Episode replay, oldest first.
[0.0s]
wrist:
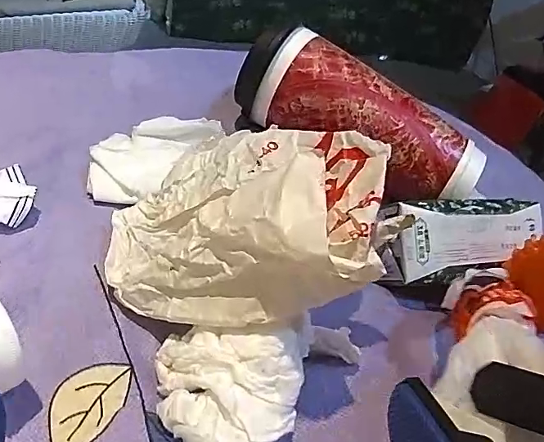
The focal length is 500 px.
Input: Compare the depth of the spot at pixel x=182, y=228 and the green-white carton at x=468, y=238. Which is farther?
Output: the green-white carton at x=468, y=238
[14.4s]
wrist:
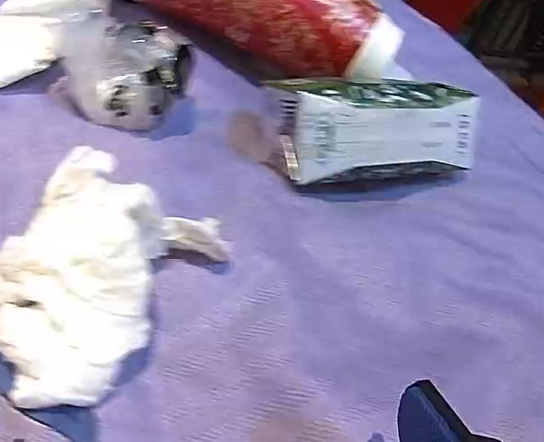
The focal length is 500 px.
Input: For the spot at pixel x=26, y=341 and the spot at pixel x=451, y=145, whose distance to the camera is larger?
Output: the spot at pixel x=451, y=145
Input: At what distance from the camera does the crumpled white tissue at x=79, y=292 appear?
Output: 146 millimeters
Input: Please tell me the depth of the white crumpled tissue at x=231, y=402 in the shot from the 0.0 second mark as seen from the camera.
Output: 175 millimeters
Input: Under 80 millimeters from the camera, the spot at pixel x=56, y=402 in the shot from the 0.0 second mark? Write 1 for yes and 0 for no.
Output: 0
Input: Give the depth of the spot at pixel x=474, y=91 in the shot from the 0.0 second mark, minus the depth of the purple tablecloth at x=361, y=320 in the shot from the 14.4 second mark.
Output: 2409 millimeters
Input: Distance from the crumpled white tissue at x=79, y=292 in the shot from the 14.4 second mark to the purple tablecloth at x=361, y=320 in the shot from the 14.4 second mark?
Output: 106 millimeters
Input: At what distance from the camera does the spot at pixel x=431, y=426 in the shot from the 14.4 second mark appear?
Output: 96 millimeters
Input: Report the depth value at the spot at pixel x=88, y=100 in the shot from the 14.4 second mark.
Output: 224 millimeters
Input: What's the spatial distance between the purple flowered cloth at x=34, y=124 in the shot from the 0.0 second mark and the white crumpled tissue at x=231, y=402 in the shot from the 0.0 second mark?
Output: 254 millimeters
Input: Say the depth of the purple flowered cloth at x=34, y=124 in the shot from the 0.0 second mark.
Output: 325 millimeters
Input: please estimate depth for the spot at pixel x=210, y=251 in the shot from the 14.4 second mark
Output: 186 millimeters
